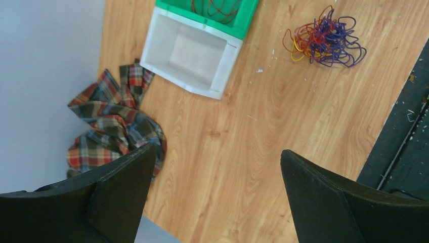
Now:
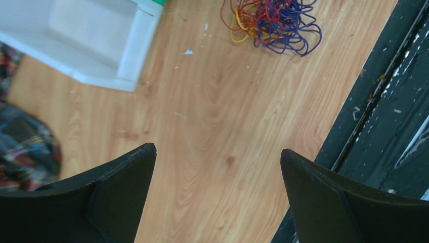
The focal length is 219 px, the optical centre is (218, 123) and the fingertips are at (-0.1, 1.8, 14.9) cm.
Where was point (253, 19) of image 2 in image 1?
[306, 43]
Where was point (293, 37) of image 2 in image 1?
[340, 53]
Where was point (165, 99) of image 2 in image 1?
[241, 106]
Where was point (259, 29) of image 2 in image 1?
[312, 50]
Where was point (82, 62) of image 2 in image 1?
[189, 80]
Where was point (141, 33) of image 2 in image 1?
[228, 59]
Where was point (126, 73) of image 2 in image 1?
[216, 86]
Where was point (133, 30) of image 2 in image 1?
[223, 57]
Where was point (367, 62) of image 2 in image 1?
[415, 69]
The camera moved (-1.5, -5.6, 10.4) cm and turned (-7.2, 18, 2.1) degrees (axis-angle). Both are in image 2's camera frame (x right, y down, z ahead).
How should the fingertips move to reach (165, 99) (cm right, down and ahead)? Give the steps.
Same point in image 1: (241, 106)
Lens distortion: small, but the point shifts too little to triangulate reliably
Estimated depth ≈ 33.3 cm
Right of the camera = (x - centre x) * depth / focal length = (165 - 218) * 33.3 / 219 = -8.1 cm
Down from the camera = (y - centre y) * depth / focal length = (99 - 123) * 33.3 / 219 = -3.6 cm
From the fingertips = (right, down, depth) - fingertips = (-8.1, -3.6, 33.3) - (-0.1, 1.8, 14.9) = (-8.0, -5.4, 18.4) cm
Is that point where the fingertips would close? no
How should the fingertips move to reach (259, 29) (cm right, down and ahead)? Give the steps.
Same point in image 1: (312, 50)
Lens distortion: small
Without the rotation = (312, 50) rotated by (7.2, -18, -2.1) degrees = (238, 23)
Shift in x = 238 - 259 = -21 px
Pixels from centre = 238 - 218 = 20 px
Depth = (focal length * move right - pixels from centre * move ahead) / shift = (219 * (-1.5) - 20 * 10.4) / (-21) = (-328.5 - 208) / (-21) = -536.5 / (-21) = 25.5 cm
Right of the camera ≈ 4.9 cm
Down from the camera ≈ -11.1 cm
From the fingertips = (right, down, depth) - fingertips = (4.9, -11.1, 25.5) - (-0.1, 1.8, 14.9) = (5.0, -12.9, 10.6) cm
Is that point where the fingertips would close? no
